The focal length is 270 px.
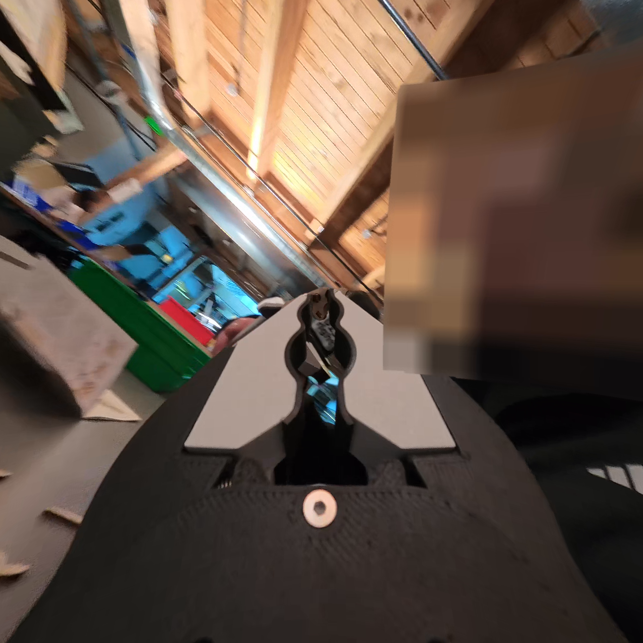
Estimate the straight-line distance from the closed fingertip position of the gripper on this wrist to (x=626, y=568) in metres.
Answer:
0.231

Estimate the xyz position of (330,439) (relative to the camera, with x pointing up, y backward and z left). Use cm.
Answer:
(-16.5, -37.7, -1.2)

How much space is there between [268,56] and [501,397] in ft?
11.656

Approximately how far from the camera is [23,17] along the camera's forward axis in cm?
27.0

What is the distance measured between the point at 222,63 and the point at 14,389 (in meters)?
4.684

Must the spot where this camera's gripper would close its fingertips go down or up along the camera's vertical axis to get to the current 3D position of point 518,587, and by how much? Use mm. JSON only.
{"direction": "down", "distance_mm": 55}

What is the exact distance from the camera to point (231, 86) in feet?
10.738

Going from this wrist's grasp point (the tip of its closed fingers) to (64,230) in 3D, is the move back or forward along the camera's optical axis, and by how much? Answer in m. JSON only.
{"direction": "forward", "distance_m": 2.391}

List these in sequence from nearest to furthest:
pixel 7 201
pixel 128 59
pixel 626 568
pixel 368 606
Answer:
pixel 368 606
pixel 626 568
pixel 7 201
pixel 128 59

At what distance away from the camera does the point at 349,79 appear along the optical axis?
2631 mm

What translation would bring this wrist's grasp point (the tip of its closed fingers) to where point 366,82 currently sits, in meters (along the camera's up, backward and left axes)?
(2.246, -2.406, -0.430)

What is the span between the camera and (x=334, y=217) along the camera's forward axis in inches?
164.92

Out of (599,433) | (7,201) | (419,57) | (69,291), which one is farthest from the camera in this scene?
(419,57)

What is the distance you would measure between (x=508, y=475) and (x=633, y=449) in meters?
0.241

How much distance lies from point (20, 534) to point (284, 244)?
4.372 metres

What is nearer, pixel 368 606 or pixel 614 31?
pixel 368 606

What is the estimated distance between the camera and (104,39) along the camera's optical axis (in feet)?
13.481

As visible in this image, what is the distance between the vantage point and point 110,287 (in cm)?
50.5

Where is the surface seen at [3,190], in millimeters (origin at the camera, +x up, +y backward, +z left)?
(815, -1678, 1975)

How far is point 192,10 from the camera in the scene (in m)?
2.935

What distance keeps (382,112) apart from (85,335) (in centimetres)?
326.2

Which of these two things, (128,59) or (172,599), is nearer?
(172,599)

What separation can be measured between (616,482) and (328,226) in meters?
4.592

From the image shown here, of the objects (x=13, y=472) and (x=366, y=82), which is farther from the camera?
(x=366, y=82)

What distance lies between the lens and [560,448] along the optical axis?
0.228 metres

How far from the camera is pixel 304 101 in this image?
309.5 cm

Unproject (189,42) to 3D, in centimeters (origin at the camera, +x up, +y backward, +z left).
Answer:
(327.1, -316.2, 155.2)
